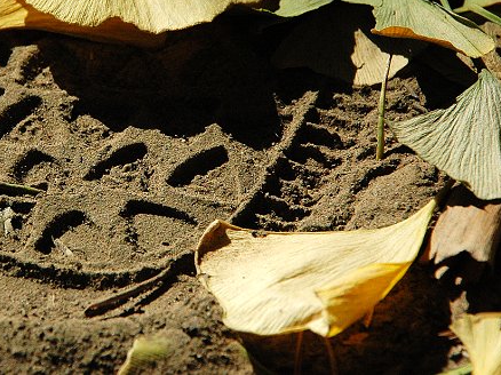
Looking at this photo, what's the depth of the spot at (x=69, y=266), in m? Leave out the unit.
0.262

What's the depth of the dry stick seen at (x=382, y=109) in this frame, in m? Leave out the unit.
0.283

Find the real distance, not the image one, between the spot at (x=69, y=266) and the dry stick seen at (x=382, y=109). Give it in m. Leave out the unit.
0.083

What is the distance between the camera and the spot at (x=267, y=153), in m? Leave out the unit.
0.282

